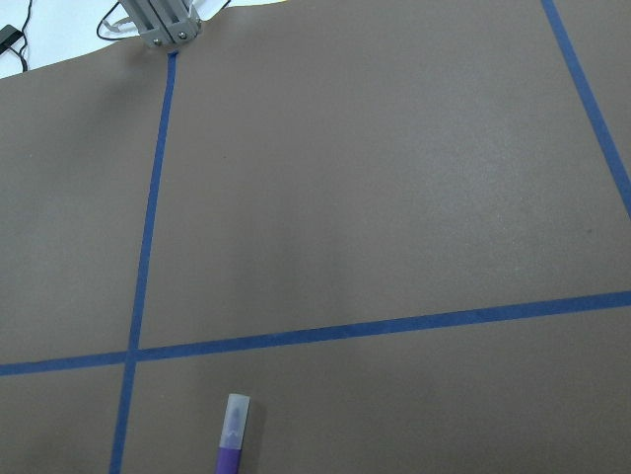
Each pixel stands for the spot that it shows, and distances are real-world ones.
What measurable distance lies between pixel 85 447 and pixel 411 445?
24.8 centimetres

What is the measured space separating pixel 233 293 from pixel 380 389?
0.142 meters

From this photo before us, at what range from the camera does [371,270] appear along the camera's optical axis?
14.01 inches

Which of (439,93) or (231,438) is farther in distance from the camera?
(439,93)

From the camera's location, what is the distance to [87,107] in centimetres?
54.1

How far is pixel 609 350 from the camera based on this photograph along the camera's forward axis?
0.290 meters

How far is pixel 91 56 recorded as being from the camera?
586mm

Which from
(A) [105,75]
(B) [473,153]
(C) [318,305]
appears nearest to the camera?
(C) [318,305]

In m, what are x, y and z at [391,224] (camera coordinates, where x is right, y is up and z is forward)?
(0.062, 0.009, 0.369)

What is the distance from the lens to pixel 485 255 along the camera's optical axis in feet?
1.109

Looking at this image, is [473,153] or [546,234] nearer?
[546,234]

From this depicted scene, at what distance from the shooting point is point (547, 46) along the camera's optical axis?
16.09 inches

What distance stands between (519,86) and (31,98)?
573 mm

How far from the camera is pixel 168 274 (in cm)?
40.3

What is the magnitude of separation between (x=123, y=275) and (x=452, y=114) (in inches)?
12.95

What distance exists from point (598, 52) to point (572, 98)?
5.5 cm

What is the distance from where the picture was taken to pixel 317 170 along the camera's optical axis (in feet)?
1.354

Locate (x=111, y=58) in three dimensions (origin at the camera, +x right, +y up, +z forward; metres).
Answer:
(-0.257, 0.222, 0.572)

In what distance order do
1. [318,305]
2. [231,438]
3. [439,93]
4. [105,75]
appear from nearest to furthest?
[231,438], [318,305], [439,93], [105,75]

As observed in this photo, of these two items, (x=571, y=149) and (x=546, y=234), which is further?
(x=571, y=149)

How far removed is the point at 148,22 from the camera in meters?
0.522

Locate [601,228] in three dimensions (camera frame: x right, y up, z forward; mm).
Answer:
(205, 5, 325)

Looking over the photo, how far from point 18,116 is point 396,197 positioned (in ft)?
1.624
